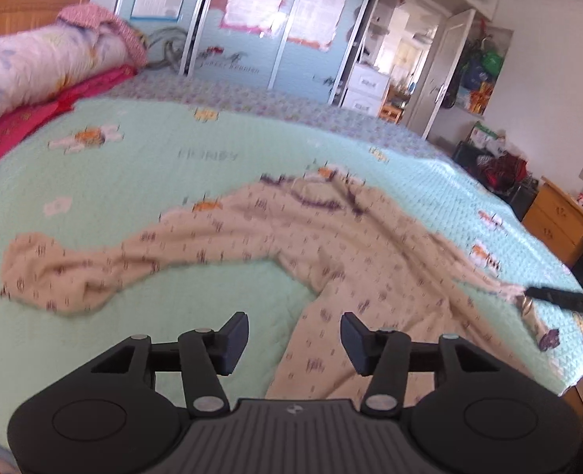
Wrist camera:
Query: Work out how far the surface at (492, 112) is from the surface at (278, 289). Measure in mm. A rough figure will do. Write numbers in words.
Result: Two thousand eight hundred forty-two millimetres.
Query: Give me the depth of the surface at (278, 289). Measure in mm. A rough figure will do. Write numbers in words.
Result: Three hundred twenty-seven millimetres.
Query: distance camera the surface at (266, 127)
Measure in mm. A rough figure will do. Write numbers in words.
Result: Eight hundred thirty-one millimetres.
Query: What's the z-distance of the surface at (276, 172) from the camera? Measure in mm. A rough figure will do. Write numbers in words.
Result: Five hundred seventy-nine millimetres.
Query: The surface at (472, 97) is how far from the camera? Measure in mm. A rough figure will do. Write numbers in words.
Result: Two thousand three hundred ten millimetres.
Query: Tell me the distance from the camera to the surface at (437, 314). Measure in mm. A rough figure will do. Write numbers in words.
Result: Three hundred forty-eight millimetres.
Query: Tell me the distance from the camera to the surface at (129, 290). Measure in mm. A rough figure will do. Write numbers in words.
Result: Two hundred sixty-five millimetres.
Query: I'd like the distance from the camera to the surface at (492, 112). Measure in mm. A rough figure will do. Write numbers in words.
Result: Two thousand seventy-eight millimetres.
